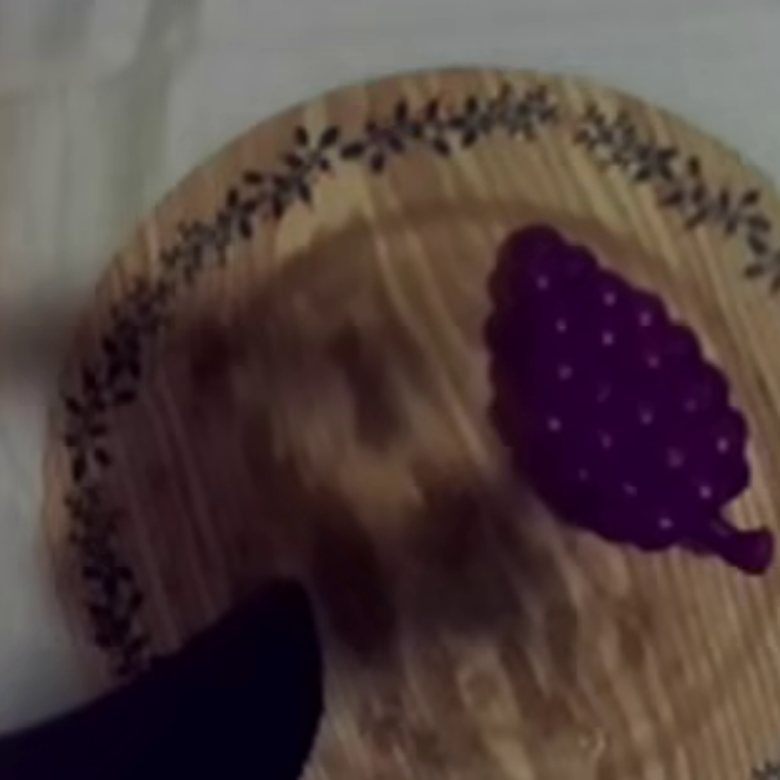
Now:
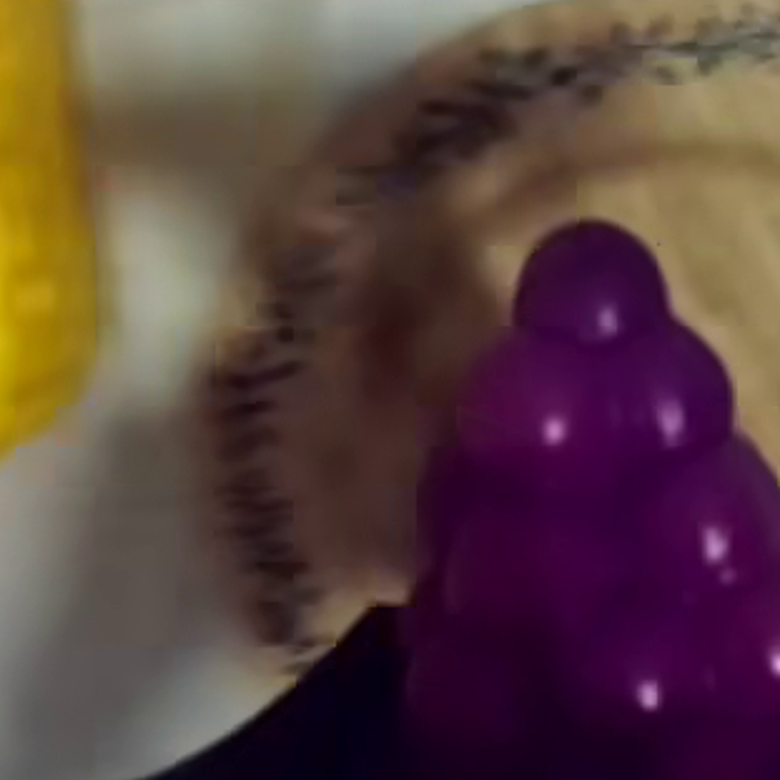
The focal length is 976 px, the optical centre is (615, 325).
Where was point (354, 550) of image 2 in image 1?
[183, 559]
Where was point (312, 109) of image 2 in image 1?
[153, 181]
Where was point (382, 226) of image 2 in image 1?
[206, 277]
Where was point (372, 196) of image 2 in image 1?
[199, 252]
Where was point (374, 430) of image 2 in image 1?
[199, 450]
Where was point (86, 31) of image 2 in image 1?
out of view
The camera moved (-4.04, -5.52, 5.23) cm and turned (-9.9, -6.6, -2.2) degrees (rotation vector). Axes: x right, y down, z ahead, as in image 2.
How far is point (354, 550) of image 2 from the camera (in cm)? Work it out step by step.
In image 1: (183, 559)
Lens distortion: too large to triangulate
Depth ≈ 32.5 cm
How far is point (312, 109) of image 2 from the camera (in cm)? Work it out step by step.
In image 1: (153, 181)
Lens distortion: too large to triangulate
Depth ≈ 31.2 cm
